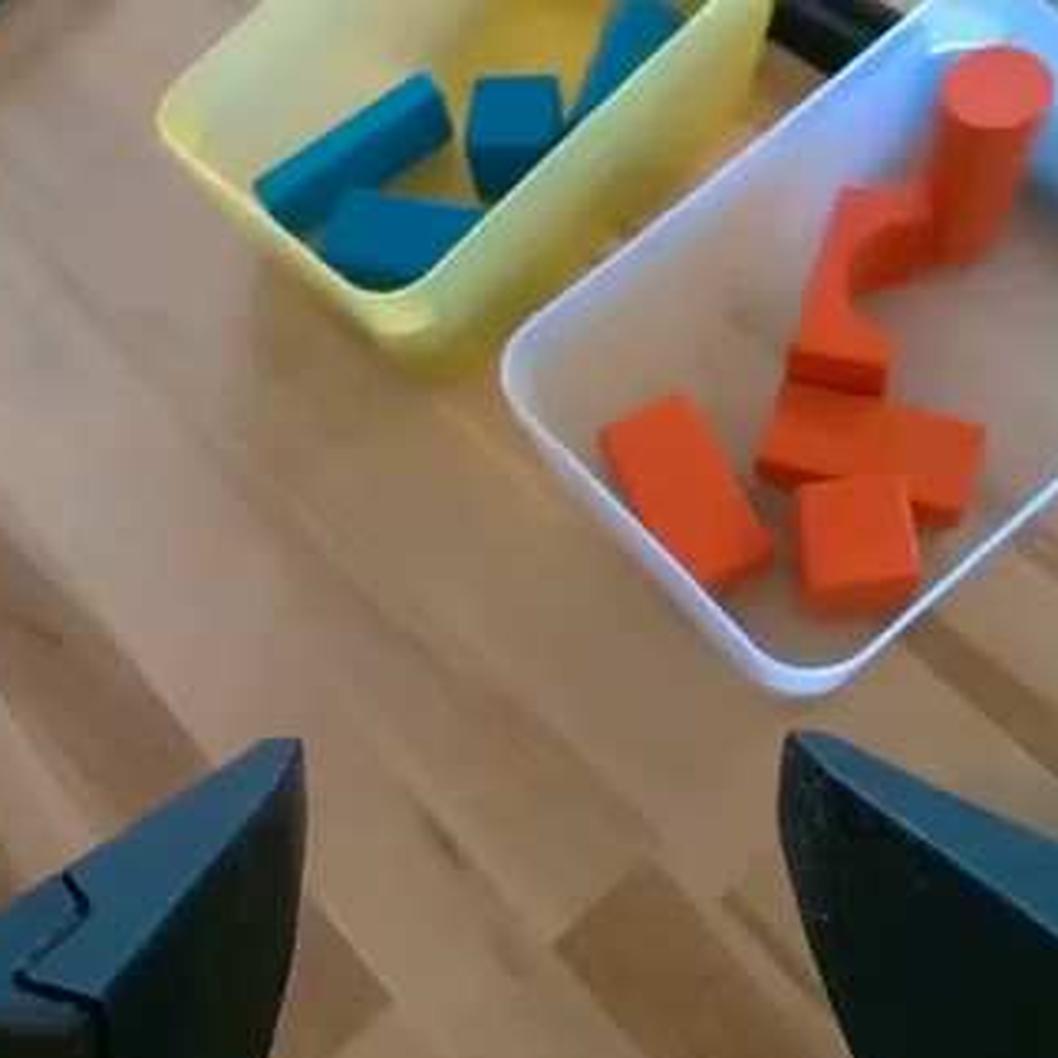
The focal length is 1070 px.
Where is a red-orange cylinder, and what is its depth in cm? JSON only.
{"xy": [1000, 80], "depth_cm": 29.5}
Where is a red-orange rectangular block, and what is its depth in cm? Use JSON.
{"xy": [861, 558], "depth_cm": 29.1}
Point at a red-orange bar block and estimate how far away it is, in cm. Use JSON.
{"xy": [875, 245], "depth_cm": 32.7}
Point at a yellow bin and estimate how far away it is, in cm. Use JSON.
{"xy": [304, 64], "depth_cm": 37.6}
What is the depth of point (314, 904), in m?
0.33
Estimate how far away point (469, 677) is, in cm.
34.0
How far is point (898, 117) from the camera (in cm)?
32.3
